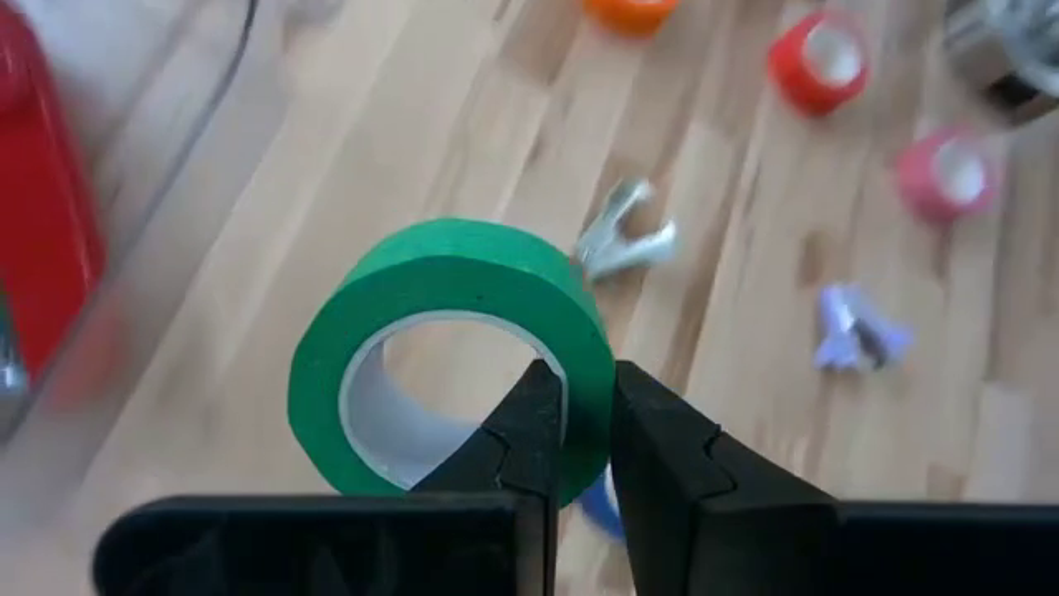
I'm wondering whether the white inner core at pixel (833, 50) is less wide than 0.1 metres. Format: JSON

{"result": true}

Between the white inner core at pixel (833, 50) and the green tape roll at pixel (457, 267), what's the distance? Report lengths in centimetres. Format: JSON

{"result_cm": 38.7}

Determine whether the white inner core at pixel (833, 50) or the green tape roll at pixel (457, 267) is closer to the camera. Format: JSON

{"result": "green tape roll"}

